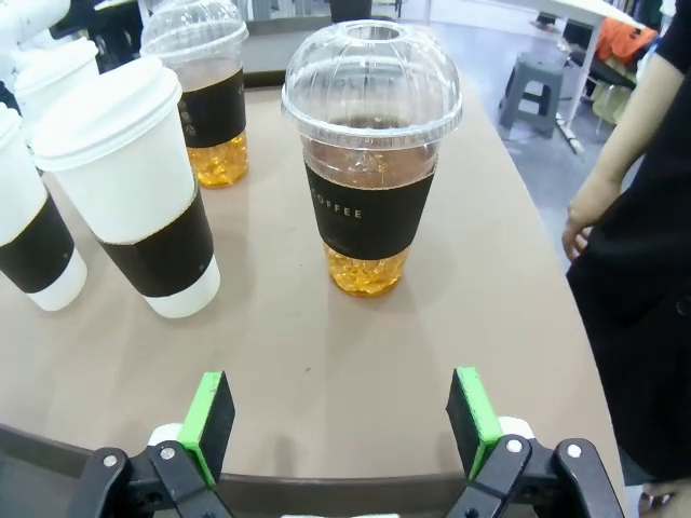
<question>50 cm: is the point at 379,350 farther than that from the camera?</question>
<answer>No.</answer>
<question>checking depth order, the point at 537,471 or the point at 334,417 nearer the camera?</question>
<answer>Comparing how far the point at 537,471 and the point at 334,417 are from the camera, the nearer is the point at 537,471.</answer>
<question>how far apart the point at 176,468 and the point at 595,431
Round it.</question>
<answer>The 3D distance between the point at 176,468 and the point at 595,431 comes to 25 cm.</answer>
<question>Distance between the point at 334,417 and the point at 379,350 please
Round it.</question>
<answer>Taking depth into account, the point at 334,417 and the point at 379,350 are 5 cm apart.</answer>
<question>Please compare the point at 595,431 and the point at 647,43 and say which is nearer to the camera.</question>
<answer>Weighing the point at 595,431 against the point at 647,43 for camera distance, the nearer is the point at 595,431.</answer>
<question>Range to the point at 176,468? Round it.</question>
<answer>From where the picture was taken, the point at 176,468 is about 8 cm away.</answer>
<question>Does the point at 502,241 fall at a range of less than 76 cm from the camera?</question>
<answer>Yes.</answer>
